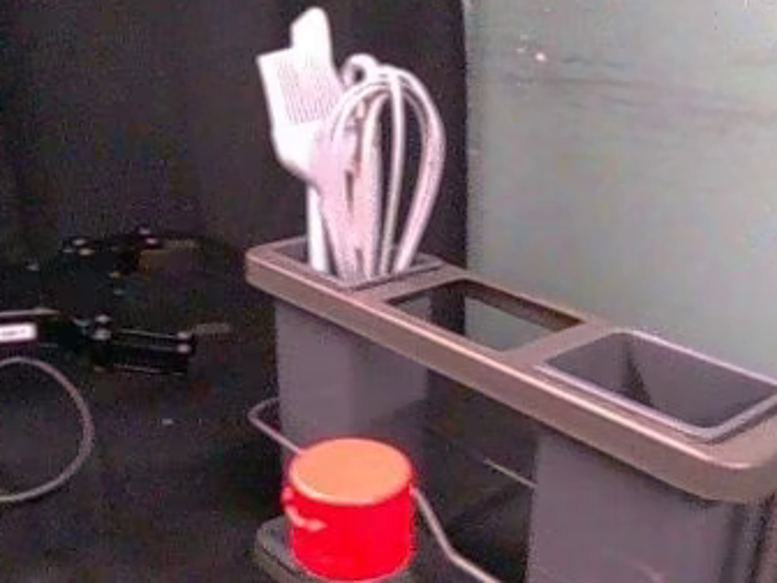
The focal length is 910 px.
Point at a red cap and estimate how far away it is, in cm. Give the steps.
Location: (348, 491)
Edge pixels: (346, 440), (351, 581)
Span in pixels = √((351 − 346)² + (581 − 440)²) = 141 px
True span ≈ 3.4 cm
Distance from the camera = focal length × true span ÷ span in pixels = 910 × 3.4 ÷ 141 = 21.9 cm
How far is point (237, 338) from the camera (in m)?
0.730
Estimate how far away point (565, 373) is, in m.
0.298
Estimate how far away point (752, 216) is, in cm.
81.6
